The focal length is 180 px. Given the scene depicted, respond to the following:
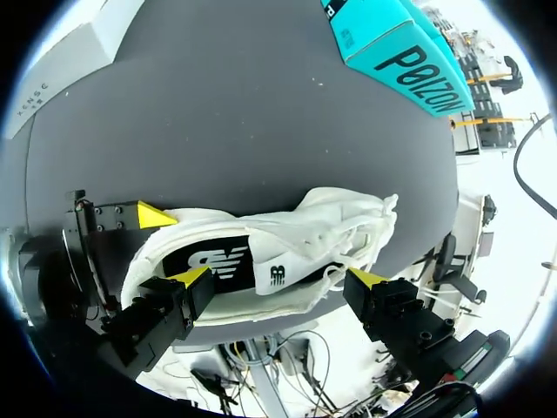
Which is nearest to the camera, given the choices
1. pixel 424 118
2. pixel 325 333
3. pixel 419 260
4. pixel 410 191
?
pixel 410 191

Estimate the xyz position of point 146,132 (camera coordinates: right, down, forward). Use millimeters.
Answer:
(-146, -79, 152)

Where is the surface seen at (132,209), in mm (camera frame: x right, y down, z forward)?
(-118, 3, 114)

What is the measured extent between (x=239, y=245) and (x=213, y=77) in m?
0.192

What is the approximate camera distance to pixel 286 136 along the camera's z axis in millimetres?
209

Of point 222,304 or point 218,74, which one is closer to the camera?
point 222,304

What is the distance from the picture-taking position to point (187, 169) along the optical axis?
173mm

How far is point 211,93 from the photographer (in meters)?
0.172

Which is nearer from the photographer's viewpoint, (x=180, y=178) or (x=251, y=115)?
(x=180, y=178)

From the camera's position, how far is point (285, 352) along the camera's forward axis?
29.66 inches

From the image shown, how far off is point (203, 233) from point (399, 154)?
349 mm

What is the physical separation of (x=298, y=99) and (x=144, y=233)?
0.803ft

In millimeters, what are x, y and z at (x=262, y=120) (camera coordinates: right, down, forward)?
(-20, -98, 197)

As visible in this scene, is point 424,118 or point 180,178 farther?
point 424,118

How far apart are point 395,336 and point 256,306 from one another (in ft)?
0.355

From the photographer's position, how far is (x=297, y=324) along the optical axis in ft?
0.779

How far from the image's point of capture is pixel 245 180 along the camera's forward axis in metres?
0.197

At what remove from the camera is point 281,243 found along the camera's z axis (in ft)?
0.408

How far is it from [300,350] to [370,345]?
1653mm

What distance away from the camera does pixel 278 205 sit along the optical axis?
21.2 cm

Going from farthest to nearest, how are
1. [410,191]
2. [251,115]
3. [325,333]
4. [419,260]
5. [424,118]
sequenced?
[419,260] > [325,333] > [424,118] > [410,191] > [251,115]

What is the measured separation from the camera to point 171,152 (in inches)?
6.51

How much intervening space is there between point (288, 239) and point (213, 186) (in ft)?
0.344
